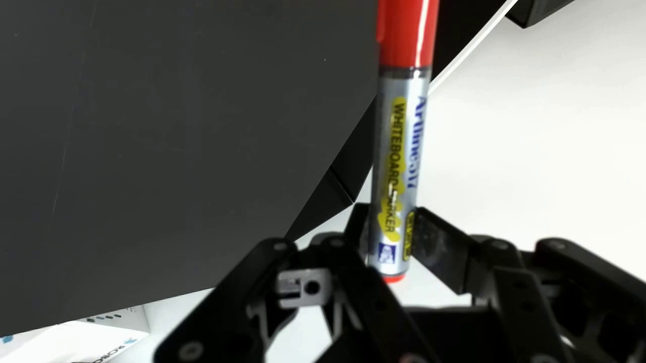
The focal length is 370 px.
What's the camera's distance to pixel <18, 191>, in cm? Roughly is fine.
About 40 cm.
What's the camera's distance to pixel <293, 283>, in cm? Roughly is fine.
About 11 cm.
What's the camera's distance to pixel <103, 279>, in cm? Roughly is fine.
About 59 cm.
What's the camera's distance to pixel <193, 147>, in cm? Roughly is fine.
About 48 cm.
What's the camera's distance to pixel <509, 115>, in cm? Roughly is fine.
About 116 cm.
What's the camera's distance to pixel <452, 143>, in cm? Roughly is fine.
About 120 cm.
